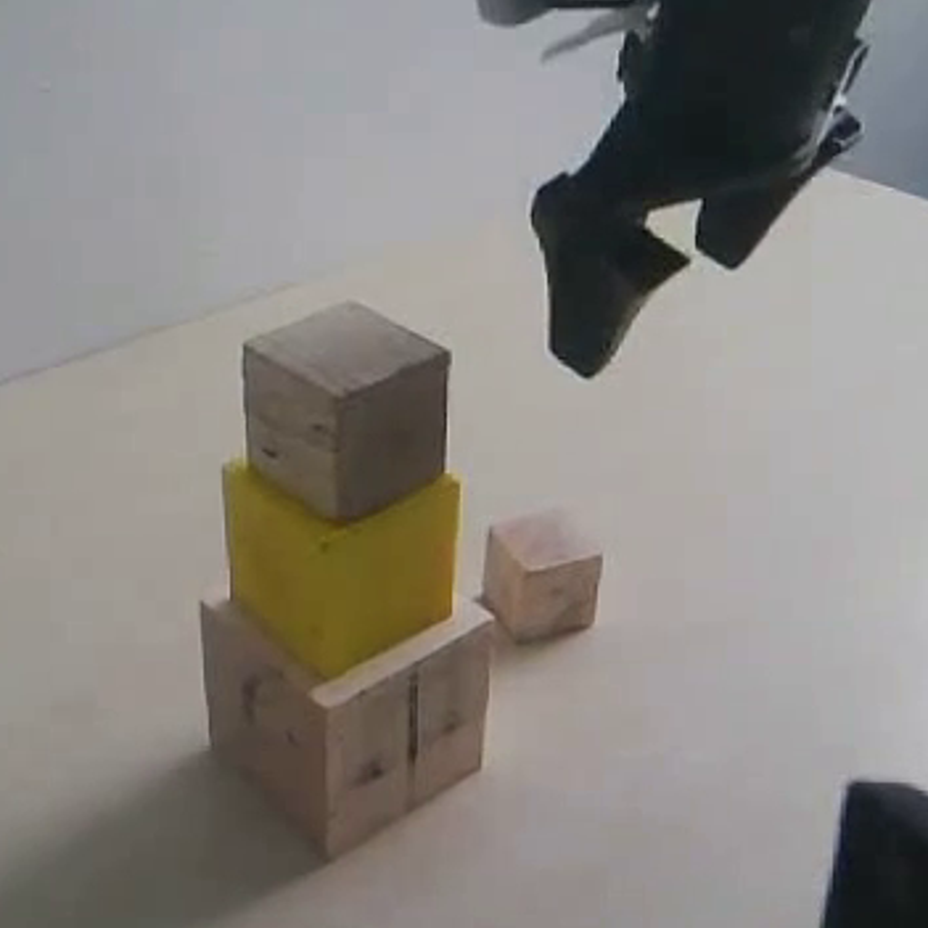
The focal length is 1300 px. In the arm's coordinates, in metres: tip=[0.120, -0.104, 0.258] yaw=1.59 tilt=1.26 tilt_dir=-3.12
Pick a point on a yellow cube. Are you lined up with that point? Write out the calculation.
Yellow cube: at (337, 590)
Spot straight below the gripper: below the image
Error right in the image ≈ -0.003 m
Error up in the image ≈ 0.250 m
Image right, in the arm's axes = (cos(yaw), sin(yaw)) = (cos(1.59), sin(1.59)) = (-0.019, 1.000)
Image up, in the arm's axes = (-sin(yaw), cos(yaw)) = (-1.000, -0.019)
Move = error right · image right + error up · image up = -0.003 · (-0.019, 1.000) + 0.250 · (-1.000, -0.019) = (-0.250, -0.008) m
New position = tip + move = (0.120, -0.104) + (-0.250, -0.008) = (-0.130, -0.112) m
Length of the move = √((-0.250)² + (-0.008)²) = 0.250 m
Lined up (within 0.02 m)? 0.250 ≥ 0.02, so no
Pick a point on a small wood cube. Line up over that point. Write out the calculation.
Small wood cube: at (342, 387)
Spot straight below the gripper: below the image
Error right in the image ≈ -0.001 m
Error up in the image ≈ 0.268 m
Image right, in the arm's axes = (cos(yaw), sin(yaw)) = (cos(1.59), sin(1.59)) = (-0.019, 1.000)
Image up, in the arm's axes = (-sin(yaw), cos(yaw)) = (-1.000, -0.019)
Move = error right · image right + error up · image up = -0.001 · (-0.019, 1.000) + 0.268 · (-1.000, -0.019) = (-0.268, -0.006) m
New position = tip + move = (0.120, -0.104) + (-0.268, -0.006) = (-0.148, -0.110) m
Length of the move = √((-0.268)² + (-0.006)²) = 0.268 m
Lined up before the move (within 0.02 m)? 0.268 ≥ 0.02, so no
